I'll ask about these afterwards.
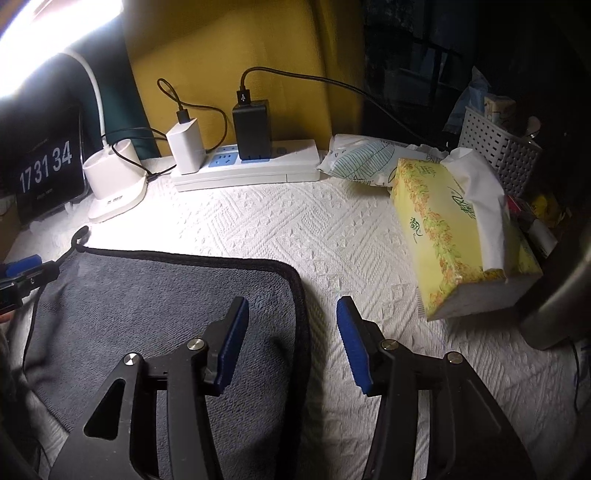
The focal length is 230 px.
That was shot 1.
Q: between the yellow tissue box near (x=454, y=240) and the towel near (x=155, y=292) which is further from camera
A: towel
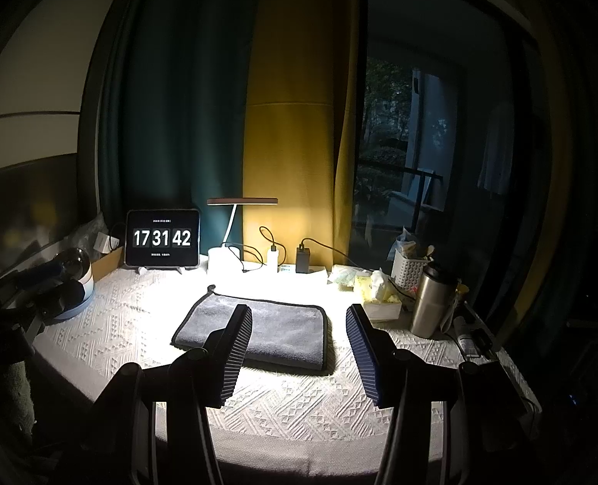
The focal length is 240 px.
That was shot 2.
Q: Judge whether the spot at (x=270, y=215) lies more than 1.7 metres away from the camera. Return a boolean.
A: false
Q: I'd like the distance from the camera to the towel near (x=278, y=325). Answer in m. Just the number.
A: 0.481
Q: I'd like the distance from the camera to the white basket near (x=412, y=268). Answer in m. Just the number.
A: 0.610
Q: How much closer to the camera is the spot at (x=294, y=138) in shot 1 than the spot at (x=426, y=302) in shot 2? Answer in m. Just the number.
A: 0.141
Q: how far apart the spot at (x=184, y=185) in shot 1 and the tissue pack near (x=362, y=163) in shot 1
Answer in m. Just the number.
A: 0.210
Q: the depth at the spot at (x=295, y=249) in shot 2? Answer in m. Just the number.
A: 0.712
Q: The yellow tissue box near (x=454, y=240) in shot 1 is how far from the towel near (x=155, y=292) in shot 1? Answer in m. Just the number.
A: 0.213
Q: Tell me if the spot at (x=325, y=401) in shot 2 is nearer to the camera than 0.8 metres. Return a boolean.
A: true
